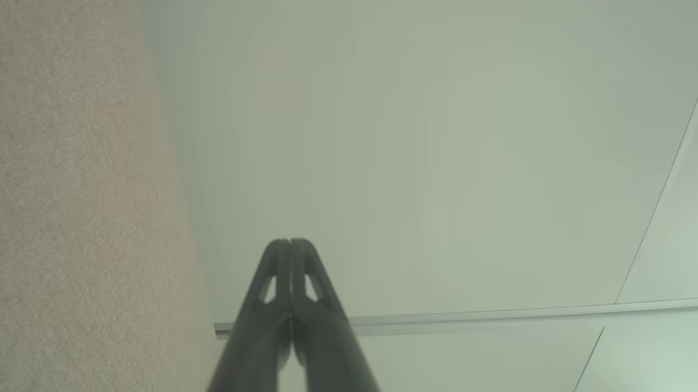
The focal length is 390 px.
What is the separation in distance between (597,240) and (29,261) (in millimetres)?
817

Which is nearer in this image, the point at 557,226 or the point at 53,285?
the point at 53,285

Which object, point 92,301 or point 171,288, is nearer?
point 92,301

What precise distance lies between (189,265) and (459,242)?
0.52m

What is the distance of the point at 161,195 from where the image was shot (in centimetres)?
33.0

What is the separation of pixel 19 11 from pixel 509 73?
0.61 metres

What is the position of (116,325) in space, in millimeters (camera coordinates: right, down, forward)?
(-151, 85, 239)

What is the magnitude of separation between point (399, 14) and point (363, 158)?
228mm

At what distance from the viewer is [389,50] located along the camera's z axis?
0.60m

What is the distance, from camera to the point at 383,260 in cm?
78.1

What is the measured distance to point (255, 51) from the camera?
0.59 m

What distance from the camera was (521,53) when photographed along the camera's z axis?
608 mm

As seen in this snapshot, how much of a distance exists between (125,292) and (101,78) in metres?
0.14

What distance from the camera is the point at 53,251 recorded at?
18.0 cm

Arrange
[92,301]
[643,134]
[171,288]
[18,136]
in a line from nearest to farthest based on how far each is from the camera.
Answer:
1. [18,136]
2. [92,301]
3. [171,288]
4. [643,134]

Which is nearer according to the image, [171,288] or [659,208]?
[171,288]

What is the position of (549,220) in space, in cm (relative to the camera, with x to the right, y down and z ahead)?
(34.3, 4.2, 73.0)

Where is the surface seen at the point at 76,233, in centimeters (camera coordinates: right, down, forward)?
(-15.1, 2.1, 20.1)

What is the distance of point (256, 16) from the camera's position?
1.863 feet

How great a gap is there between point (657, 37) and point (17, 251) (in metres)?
0.76

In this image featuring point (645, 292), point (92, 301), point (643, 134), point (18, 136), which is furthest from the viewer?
point (645, 292)

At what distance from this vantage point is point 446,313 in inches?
33.08

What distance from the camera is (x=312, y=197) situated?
0.71 meters
